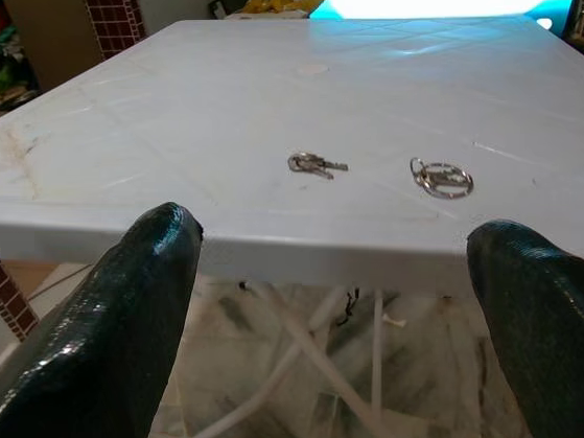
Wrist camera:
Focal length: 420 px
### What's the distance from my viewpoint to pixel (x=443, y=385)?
923 millimetres.

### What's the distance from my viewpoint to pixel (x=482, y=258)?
95 millimetres.

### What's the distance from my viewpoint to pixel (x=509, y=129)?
405 millimetres.

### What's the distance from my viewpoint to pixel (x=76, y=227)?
326 millimetres.

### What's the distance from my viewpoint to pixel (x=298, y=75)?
584 millimetres.

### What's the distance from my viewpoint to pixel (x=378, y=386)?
934 millimetres.

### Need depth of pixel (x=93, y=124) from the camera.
493 millimetres.

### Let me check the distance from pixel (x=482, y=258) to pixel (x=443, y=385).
942 millimetres.

